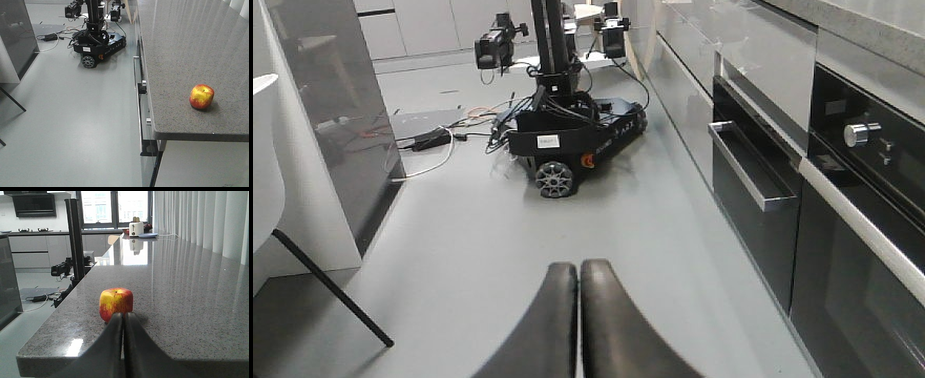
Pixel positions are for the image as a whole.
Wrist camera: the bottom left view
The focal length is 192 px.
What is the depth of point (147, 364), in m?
0.07
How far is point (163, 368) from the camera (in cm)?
6.7
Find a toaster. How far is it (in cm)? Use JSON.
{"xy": [136, 229], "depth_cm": 226.9}
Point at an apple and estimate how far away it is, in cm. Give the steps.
Position in the image: (116, 302)
Edge pixels: (99, 304), (132, 304)
Size in the image = 132 − 99 = 33 px
True size ≈ 6.6 cm
Depth = focal length × true size / size in the image = 192 × 6.6 / 33 = 38.4 cm
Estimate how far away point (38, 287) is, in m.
3.39
